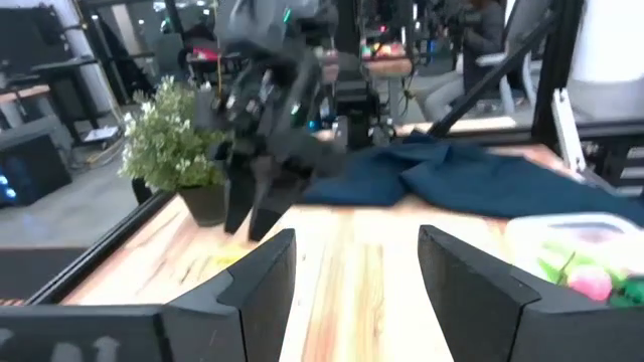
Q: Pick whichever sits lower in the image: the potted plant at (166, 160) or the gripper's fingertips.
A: the gripper's fingertips
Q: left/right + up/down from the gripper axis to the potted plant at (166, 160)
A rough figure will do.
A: left: 216 millimeters, down: 59 millimeters
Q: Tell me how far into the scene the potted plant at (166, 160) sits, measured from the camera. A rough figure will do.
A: 419 millimeters
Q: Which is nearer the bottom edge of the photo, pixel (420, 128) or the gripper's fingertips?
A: the gripper's fingertips
